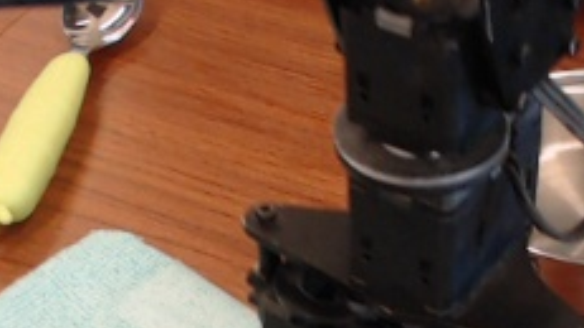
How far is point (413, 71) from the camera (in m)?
0.323
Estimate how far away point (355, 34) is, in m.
0.326
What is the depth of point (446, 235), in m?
0.348
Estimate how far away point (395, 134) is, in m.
0.337
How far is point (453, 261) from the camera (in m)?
0.354
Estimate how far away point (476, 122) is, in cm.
33.6
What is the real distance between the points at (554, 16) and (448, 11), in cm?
2.8
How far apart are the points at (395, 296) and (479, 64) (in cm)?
6.6
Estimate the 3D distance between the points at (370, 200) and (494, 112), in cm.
3.5
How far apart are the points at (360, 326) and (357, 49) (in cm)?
8.7
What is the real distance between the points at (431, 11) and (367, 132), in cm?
3.5
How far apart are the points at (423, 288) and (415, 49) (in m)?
0.064
